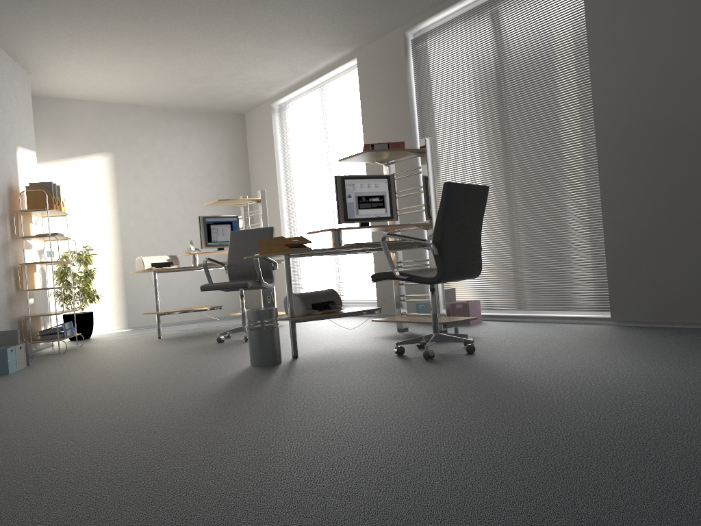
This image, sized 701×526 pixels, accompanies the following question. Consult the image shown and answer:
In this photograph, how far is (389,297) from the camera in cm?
664

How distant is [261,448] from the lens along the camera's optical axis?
6.92 ft

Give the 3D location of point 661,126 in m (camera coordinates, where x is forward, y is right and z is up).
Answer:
(4.16, 2.13, 0.94)

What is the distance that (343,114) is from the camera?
7.40 meters

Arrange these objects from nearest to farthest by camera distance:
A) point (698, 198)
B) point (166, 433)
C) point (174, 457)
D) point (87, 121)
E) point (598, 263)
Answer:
point (174, 457) → point (166, 433) → point (698, 198) → point (598, 263) → point (87, 121)

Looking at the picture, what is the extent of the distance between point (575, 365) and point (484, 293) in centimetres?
253

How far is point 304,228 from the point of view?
807cm

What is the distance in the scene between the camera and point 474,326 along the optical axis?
17.0ft

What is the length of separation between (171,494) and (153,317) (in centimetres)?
674

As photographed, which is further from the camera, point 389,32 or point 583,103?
point 389,32

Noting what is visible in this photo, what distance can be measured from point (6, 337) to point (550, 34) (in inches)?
197

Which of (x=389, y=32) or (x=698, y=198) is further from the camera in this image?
(x=389, y=32)

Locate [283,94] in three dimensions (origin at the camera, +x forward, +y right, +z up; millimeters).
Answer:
(8144, -895, 2264)

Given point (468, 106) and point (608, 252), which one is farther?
point (468, 106)

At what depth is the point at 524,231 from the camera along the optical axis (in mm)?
5229

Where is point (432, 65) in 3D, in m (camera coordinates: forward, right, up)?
(5.98, 0.81, 1.94)

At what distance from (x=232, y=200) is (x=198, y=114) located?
2.36m

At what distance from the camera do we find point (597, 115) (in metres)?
4.54

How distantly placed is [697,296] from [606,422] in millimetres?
2457

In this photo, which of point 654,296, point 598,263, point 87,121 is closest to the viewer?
point 654,296

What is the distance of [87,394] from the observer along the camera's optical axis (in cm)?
346

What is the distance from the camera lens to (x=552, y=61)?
490 cm

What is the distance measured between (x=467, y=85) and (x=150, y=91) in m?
4.15
